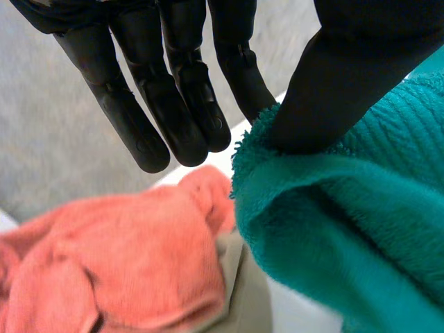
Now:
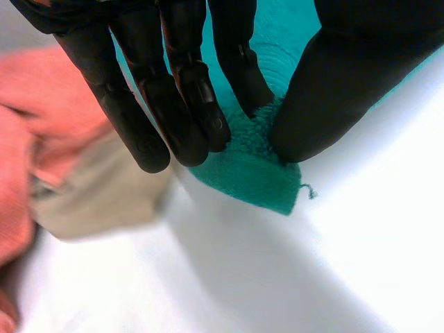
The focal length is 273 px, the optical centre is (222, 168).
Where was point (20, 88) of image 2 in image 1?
[99, 244]
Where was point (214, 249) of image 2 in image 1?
out of view
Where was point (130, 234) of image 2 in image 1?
out of view
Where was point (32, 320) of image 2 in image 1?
out of view
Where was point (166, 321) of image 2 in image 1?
out of view
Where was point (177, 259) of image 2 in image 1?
out of view
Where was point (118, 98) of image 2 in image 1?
on the gripper
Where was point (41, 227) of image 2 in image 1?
out of view
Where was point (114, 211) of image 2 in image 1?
out of view
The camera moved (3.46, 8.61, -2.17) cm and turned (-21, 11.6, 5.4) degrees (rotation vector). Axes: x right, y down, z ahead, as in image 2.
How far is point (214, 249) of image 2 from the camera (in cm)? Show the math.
In image 1: out of view, so can't triangulate
Estimated depth ≈ 21.5 cm
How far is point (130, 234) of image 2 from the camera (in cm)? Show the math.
In image 1: out of view, so can't triangulate
Estimated depth ≈ 25.0 cm
